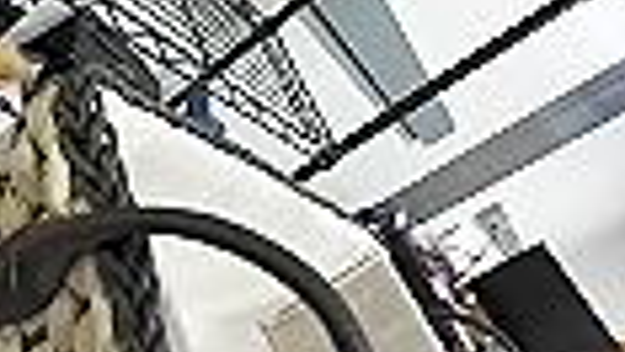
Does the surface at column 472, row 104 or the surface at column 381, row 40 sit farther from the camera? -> the surface at column 472, row 104
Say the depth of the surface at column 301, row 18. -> approx. 1.03 meters
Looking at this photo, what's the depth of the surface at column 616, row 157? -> approx. 2.72 meters
